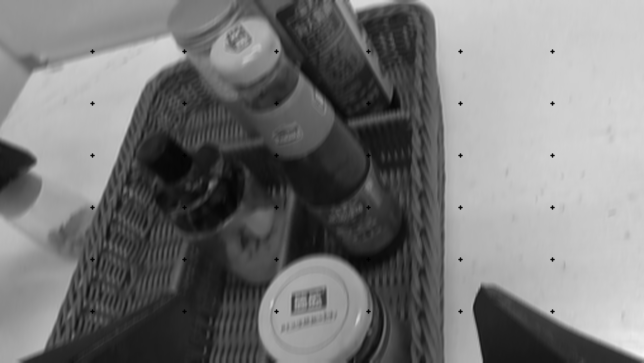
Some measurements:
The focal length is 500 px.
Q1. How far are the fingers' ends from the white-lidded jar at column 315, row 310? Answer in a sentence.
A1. It's 0.106 metres.

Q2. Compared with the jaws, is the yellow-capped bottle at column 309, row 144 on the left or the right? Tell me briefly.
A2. Left, as far as I can tell.

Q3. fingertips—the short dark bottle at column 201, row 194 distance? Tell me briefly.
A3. 0.184 metres away.

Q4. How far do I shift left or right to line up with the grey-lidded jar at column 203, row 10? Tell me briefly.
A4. About 0.091 metres left.

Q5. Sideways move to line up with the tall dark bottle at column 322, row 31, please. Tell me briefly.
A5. 0.010 metres left or so.

